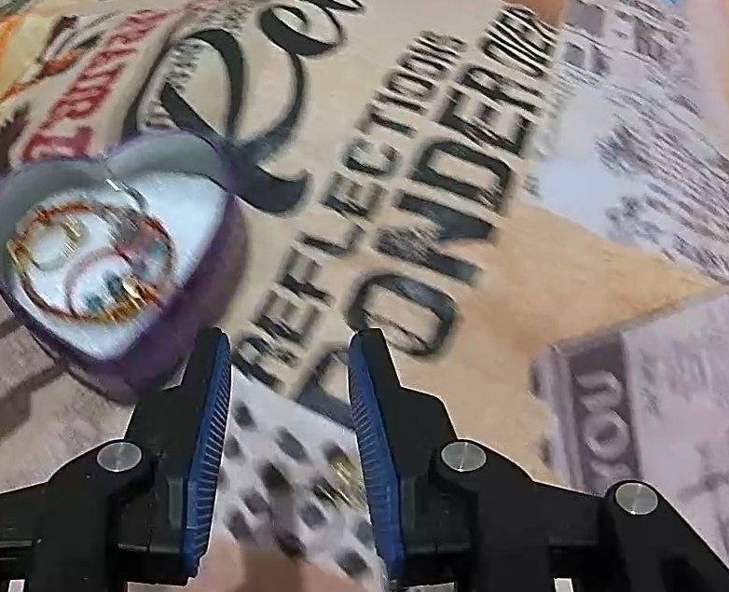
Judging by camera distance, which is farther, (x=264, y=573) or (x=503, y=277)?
(x=503, y=277)

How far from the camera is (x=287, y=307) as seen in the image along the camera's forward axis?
8.35 inches

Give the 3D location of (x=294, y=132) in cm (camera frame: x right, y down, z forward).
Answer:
(-3.0, -7.1, 24.2)

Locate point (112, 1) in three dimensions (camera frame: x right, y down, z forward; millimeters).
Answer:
(-219, -258, 424)

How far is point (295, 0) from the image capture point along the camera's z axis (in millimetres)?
298

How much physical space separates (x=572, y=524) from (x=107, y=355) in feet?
0.459

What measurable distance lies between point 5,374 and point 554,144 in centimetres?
24.5

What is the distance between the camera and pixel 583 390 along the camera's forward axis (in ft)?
0.650

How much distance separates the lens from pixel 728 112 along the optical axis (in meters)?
0.346

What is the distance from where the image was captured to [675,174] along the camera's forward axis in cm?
25.2

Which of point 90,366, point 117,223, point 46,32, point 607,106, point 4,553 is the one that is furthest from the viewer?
point 46,32

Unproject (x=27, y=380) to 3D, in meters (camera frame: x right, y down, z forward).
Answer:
(-0.122, 0.036, 0.186)

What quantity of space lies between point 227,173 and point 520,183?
4.59 inches

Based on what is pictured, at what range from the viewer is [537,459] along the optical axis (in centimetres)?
19.2

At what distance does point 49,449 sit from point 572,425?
0.183m

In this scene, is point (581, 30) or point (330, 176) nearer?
point (330, 176)

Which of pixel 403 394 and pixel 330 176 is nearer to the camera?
pixel 403 394

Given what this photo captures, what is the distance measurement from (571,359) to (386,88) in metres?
0.142

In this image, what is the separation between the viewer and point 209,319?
20.2 centimetres

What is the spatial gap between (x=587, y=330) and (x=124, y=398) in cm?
16.8

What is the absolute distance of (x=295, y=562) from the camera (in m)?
0.171

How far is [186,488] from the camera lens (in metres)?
0.076

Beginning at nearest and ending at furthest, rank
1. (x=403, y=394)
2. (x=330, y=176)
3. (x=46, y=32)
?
1. (x=403, y=394)
2. (x=330, y=176)
3. (x=46, y=32)
